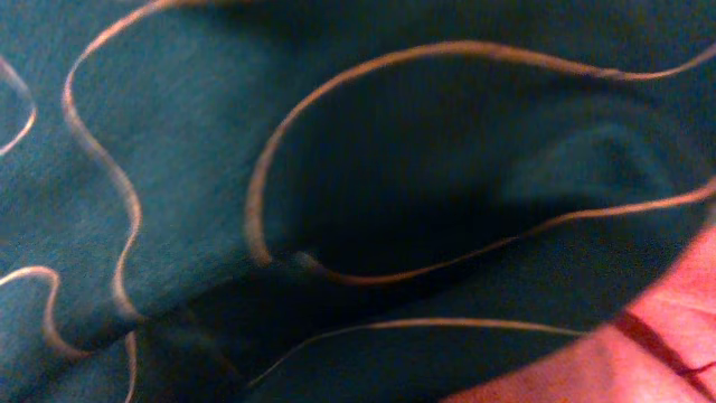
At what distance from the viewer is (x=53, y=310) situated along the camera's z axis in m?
0.100

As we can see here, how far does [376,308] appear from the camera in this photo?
10.3 cm

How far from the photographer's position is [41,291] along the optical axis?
0.101 metres

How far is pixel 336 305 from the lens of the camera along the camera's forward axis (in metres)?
0.104

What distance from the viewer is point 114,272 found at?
0.335 ft
